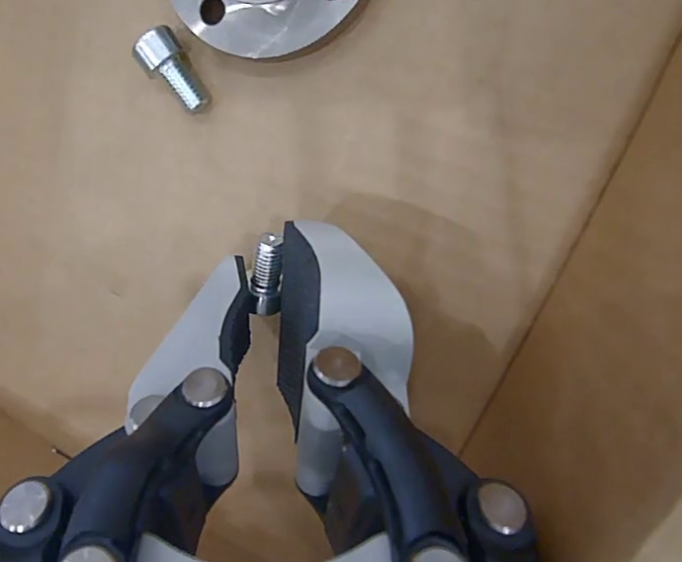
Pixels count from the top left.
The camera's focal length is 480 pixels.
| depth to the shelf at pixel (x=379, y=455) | not in frame |
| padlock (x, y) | padlock not visible |
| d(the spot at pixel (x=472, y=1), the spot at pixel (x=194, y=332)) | 3.5 inches |
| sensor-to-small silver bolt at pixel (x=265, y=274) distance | 4.7 inches |
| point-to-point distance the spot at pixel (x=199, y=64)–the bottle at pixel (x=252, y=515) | can't see any bottle |
